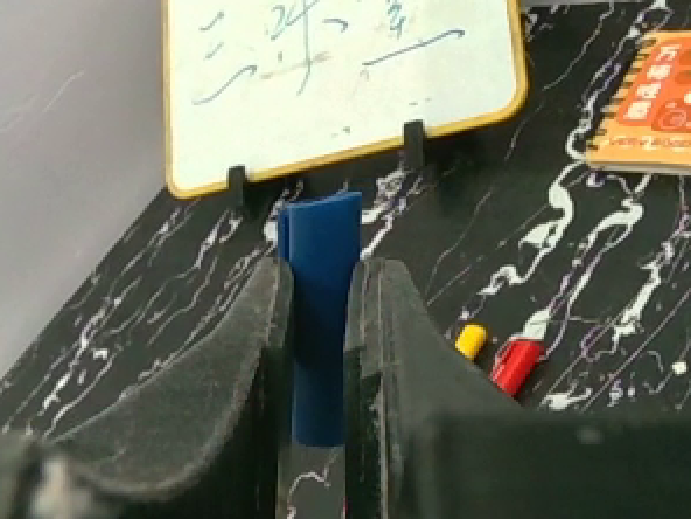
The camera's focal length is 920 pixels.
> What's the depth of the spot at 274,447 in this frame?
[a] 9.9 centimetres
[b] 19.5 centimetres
a
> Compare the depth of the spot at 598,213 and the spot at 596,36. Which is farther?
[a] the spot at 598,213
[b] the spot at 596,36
b
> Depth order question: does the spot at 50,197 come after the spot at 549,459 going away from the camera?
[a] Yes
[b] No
a
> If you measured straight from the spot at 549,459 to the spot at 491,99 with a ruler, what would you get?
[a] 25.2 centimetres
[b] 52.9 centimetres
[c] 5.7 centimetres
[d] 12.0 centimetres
b
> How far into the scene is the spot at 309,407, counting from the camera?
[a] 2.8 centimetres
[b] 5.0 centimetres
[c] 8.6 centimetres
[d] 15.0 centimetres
d
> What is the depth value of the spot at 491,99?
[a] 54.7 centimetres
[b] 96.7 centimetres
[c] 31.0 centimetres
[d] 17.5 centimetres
a
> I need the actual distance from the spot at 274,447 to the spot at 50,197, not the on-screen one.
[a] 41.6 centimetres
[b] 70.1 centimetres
b
